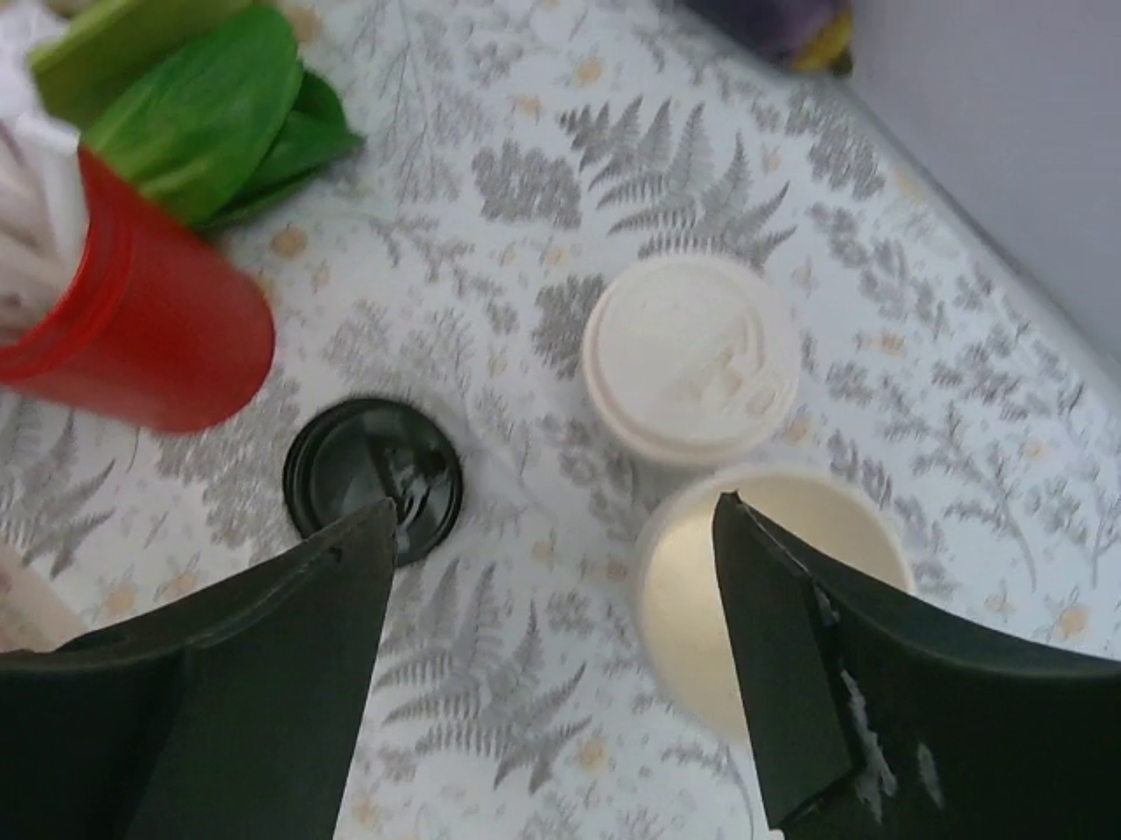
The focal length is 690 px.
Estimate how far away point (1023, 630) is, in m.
0.37
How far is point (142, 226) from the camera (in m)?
0.28
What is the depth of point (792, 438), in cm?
38.3
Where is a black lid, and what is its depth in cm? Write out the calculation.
Location: (368, 450)
Endpoints: (289, 450), (461, 504)
Apparent size = √((461 − 289)² + (504 − 450)²) = 180 px
Physical size ≈ 9.4 cm
Depth = focal length × physical size / apparent size = 690 × 9.4 / 180 = 36.0 cm
